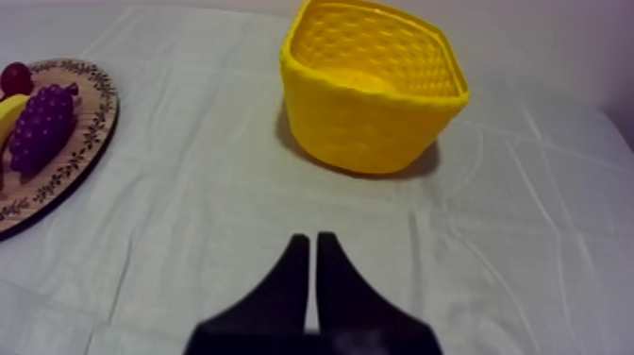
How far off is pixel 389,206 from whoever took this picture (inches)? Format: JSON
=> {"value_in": 13.7}
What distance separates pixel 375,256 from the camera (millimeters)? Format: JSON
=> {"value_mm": 308}
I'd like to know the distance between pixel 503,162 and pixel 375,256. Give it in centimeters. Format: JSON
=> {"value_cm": 23.6}
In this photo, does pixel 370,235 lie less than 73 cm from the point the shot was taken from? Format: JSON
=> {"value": true}
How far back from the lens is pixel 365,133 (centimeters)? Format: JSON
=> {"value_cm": 32.0}
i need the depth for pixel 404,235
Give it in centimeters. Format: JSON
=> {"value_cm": 32.7}
